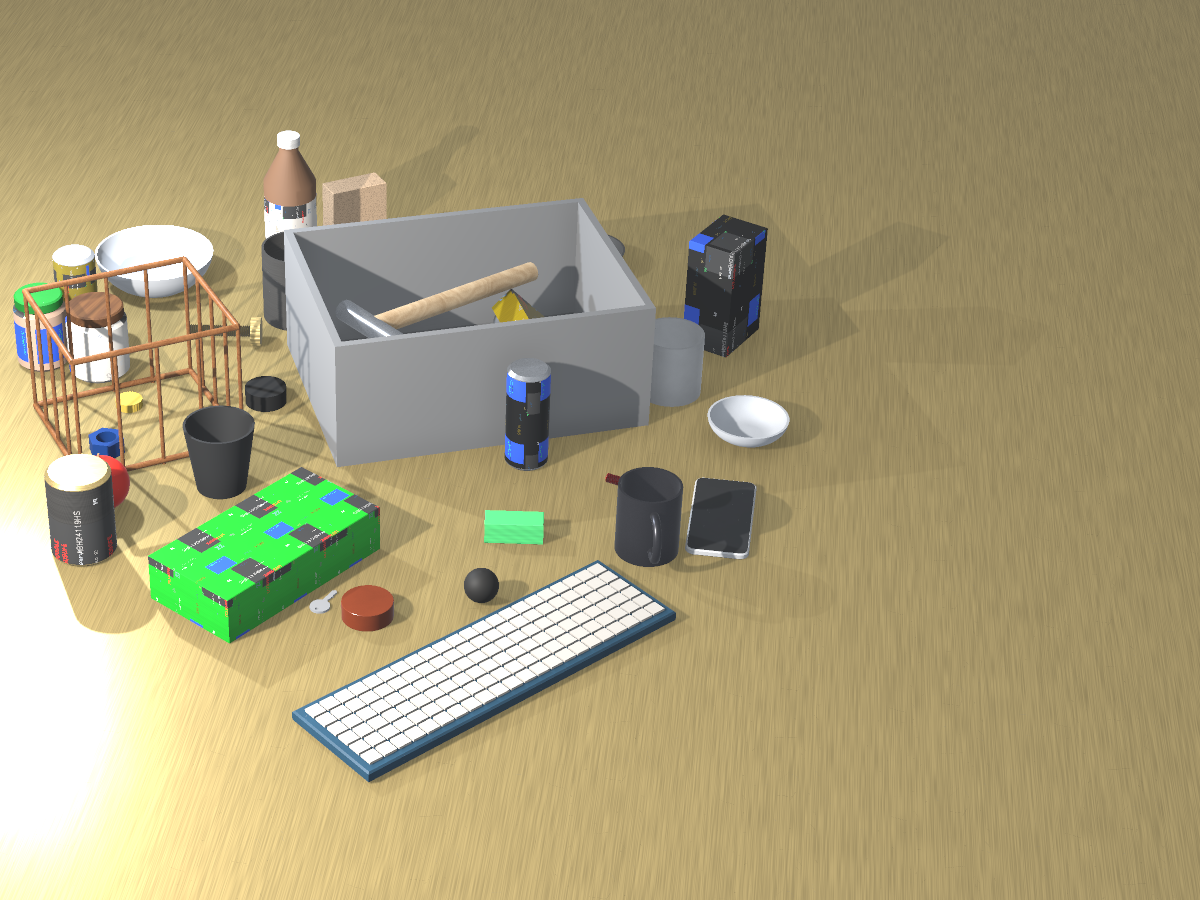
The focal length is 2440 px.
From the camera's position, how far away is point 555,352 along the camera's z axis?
2.979m

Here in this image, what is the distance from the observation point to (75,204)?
3.511 meters

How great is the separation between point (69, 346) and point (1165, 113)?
1857 mm

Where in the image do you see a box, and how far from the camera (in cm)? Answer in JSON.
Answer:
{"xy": [264, 554], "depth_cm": 271.2}

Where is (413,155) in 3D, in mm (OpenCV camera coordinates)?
(-282, -445, 3690)

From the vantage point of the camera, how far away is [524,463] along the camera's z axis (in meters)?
2.972

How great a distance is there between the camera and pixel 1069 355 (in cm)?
327.4

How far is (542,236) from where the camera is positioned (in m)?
3.228

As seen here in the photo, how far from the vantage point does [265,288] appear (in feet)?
10.594

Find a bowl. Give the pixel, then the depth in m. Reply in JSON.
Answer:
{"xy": [748, 420], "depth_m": 3.093}

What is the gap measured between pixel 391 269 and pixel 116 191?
1.909 feet

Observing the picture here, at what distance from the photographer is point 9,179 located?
3567 mm

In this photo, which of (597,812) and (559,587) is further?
(559,587)

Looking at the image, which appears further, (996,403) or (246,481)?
(996,403)

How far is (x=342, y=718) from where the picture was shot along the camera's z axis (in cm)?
255.0

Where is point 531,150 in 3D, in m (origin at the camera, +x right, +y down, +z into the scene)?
(-0.104, -0.456, 3.721)

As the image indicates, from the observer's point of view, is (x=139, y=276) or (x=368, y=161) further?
(x=368, y=161)

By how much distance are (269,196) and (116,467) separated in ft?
1.834

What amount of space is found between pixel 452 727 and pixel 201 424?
1.909 ft
